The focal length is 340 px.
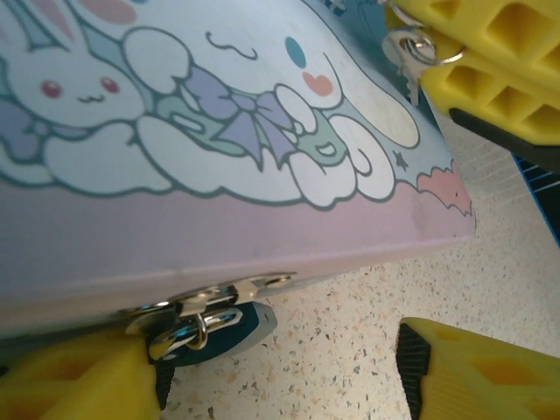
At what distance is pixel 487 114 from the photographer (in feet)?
0.30

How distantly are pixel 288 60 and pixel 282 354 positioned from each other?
104 millimetres

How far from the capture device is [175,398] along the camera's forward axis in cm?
10.1

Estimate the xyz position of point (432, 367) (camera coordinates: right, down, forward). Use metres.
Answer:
(0.032, 0.033, 0.072)

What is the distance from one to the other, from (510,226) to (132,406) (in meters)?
0.42

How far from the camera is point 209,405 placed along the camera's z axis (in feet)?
0.35

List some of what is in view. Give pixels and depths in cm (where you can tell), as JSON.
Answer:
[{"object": "hasp", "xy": [236, 289]}, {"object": "key", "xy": [404, 61], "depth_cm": 9.1}, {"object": "counter", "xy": [350, 350], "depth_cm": 15.2}, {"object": "padlock", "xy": [219, 328]}]

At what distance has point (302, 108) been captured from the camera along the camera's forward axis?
0.07m

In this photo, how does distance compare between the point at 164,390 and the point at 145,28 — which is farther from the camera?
the point at 164,390

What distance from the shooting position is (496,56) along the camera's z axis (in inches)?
3.02

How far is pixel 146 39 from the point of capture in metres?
0.05

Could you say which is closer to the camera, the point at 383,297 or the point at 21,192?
the point at 21,192

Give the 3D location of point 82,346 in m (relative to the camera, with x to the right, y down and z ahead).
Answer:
(-0.042, 0.029, 0.072)

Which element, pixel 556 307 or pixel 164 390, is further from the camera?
pixel 556 307

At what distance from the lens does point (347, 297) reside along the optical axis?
0.17 metres

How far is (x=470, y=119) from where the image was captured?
0.10m

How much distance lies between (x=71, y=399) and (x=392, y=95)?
0.326 feet

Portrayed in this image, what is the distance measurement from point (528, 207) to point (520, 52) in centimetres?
47.4
